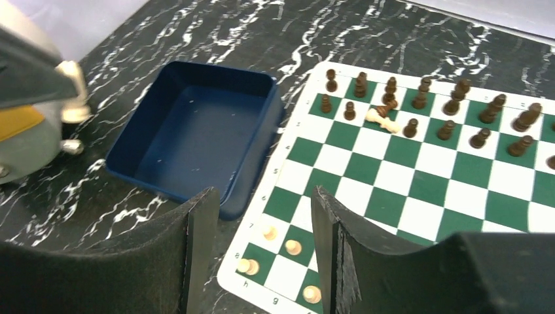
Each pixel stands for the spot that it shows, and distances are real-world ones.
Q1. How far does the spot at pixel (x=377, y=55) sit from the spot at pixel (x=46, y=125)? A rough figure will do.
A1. distance from the spot at pixel (x=46, y=125) to the spot at pixel (x=377, y=55) is roughly 47 cm

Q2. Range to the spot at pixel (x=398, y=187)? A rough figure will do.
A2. The camera is separated from the spot at pixel (x=398, y=187) by 32 cm.

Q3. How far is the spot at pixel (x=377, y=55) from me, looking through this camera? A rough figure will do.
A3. The spot at pixel (x=377, y=55) sits 41 cm from the camera.

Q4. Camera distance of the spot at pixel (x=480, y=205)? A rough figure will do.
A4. The spot at pixel (x=480, y=205) has a depth from the camera of 29 cm.

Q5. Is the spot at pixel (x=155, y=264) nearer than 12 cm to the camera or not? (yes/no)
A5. yes

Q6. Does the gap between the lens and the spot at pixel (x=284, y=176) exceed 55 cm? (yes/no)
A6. no

